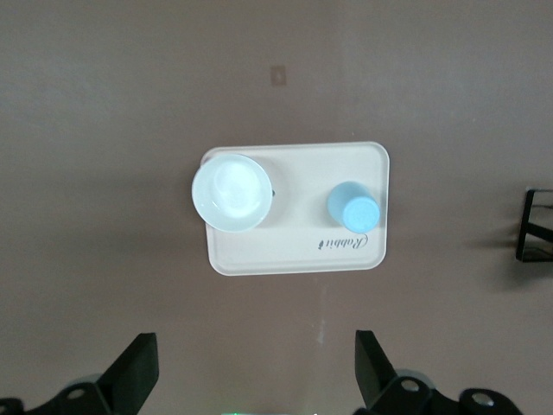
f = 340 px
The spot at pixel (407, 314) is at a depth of 61.8 centimeters.
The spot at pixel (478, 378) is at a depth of 65.5 centimeters.
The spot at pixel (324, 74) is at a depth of 51.5 centimeters.
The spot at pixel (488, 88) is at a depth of 52.7 centimeters.
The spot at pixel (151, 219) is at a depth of 56.1 centimeters.
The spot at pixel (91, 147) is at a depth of 53.0 centimeters.
